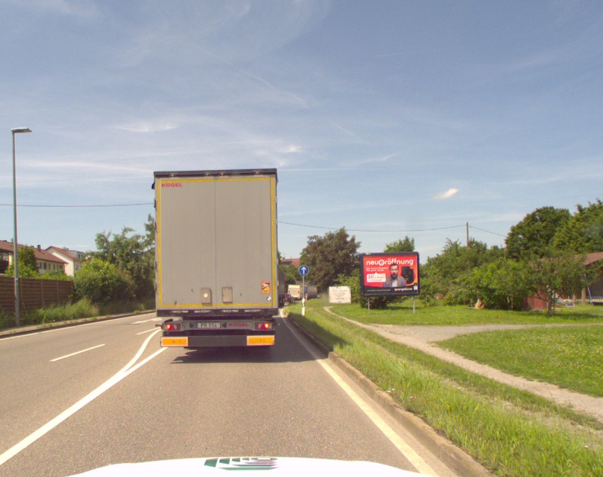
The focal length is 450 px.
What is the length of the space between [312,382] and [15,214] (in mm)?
15869

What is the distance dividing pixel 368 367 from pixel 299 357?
2.37 metres

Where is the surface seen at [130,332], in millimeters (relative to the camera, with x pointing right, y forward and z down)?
(-6449, 15684, 3424)

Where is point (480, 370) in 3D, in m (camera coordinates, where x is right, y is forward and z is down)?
(3.80, 10.20, 2.88)

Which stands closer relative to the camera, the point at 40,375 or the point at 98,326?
the point at 40,375

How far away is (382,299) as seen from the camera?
121 feet

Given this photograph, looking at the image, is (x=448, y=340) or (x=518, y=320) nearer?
(x=448, y=340)

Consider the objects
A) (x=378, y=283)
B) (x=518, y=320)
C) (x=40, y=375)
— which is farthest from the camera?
(x=378, y=283)

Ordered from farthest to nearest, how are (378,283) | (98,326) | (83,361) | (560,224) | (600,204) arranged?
(560,224) → (600,204) → (378,283) → (98,326) → (83,361)

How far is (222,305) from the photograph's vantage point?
901 centimetres

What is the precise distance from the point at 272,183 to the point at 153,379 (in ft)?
14.8

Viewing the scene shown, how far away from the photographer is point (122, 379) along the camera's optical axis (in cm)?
717

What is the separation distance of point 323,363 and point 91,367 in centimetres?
467

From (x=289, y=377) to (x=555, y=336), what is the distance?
450 inches

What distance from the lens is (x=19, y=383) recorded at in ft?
22.0

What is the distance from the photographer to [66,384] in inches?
259

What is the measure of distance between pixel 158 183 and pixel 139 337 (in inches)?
262

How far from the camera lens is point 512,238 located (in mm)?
71388

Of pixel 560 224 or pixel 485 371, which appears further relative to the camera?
pixel 560 224

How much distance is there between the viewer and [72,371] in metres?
7.83

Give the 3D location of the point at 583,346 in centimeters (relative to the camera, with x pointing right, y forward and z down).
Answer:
(751, 1328, 297)

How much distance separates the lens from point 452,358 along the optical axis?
12.4 meters

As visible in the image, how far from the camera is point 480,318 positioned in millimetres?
26340
